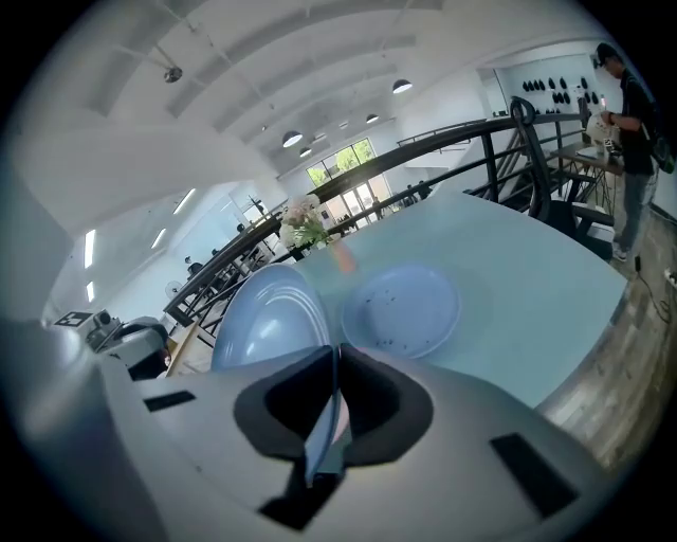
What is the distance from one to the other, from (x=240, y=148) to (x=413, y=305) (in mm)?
6038

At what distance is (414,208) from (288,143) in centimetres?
391.9

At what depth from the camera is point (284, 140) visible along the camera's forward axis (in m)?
3.008

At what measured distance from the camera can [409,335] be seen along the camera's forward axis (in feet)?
0.880

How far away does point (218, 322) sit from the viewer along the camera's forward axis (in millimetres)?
1235

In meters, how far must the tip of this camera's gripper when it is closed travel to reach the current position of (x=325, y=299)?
0.392

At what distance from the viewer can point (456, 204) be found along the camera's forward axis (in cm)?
53.4

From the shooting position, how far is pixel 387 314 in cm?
32.8

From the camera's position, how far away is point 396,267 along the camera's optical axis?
398mm

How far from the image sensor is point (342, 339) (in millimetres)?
347

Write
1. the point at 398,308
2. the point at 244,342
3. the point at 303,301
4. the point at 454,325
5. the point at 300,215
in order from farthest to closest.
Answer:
the point at 300,215, the point at 398,308, the point at 454,325, the point at 244,342, the point at 303,301

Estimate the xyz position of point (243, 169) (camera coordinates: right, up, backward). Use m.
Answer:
(-2.713, 2.807, -3.791)

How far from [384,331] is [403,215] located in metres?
0.565

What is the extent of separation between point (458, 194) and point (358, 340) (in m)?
0.761

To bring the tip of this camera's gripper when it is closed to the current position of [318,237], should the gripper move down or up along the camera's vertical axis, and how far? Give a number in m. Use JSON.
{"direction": "up", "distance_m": 0.137}

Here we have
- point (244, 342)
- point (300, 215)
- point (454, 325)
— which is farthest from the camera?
point (300, 215)

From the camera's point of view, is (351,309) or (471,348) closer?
(471,348)

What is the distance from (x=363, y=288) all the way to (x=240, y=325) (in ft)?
0.963

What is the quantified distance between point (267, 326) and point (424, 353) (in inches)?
9.10

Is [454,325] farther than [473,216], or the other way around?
[473,216]

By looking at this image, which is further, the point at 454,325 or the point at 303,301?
the point at 454,325

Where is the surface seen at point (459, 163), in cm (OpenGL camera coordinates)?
(195.9, 166.6, -191.9)

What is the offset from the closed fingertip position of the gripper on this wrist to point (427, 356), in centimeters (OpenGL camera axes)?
(16.0, -9.9, -12.3)

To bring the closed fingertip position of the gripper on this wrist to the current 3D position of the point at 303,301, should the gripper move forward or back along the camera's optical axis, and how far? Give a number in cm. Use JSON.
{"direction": "forward", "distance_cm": 5.3}

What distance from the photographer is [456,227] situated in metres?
0.441

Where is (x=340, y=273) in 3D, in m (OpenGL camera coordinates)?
(0.008, -0.023, -0.564)

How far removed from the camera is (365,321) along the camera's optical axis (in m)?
0.342
